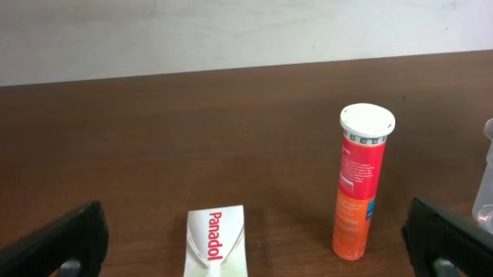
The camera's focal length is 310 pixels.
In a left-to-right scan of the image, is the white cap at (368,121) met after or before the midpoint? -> after
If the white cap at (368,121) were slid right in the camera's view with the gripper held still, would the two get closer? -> no
